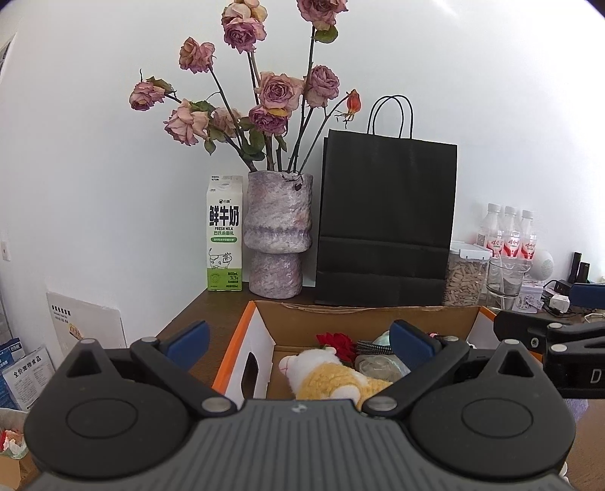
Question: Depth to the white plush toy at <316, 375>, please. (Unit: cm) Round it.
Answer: About 22 centimetres

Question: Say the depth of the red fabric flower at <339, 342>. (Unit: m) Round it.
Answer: About 0.32 metres

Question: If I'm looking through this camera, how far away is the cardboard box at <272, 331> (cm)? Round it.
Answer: About 36 centimetres

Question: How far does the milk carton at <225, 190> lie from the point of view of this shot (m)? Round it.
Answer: About 0.54 metres

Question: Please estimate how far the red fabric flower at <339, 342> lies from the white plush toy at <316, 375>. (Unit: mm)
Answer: About 102 millimetres

